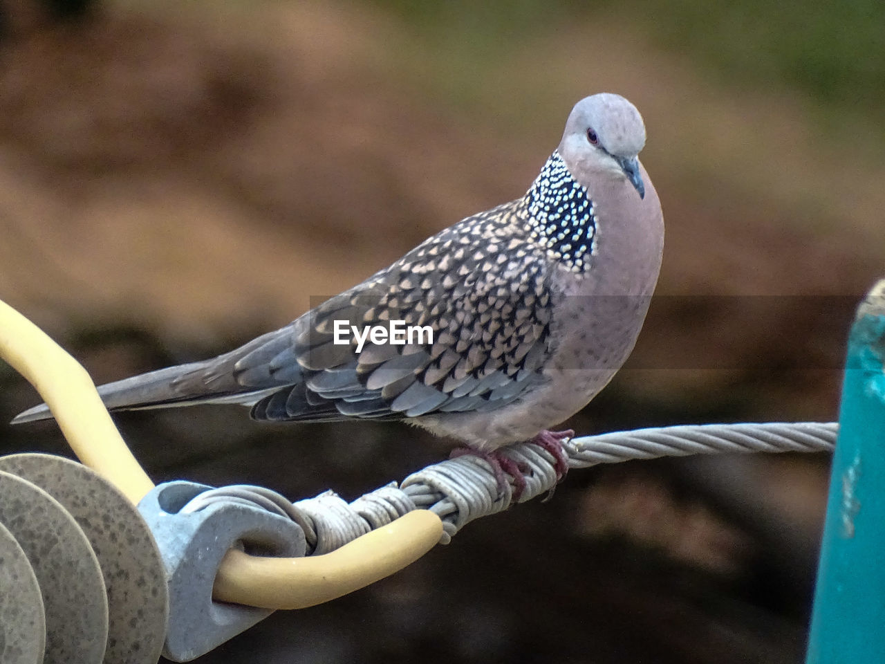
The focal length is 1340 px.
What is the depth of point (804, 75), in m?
0.641
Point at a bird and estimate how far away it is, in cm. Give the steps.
Location: (468, 315)
Opposite edges: (12, 420), (663, 226)
Apparent size = √((663 − 12)² + (420 − 226)²) = 679 px
True size ≈ 25.0 cm
Depth = focal length × true size ÷ apparent size = 1340 × 25.0 ÷ 679 = 49.3 cm
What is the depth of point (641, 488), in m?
0.686
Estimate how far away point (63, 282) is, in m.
0.664
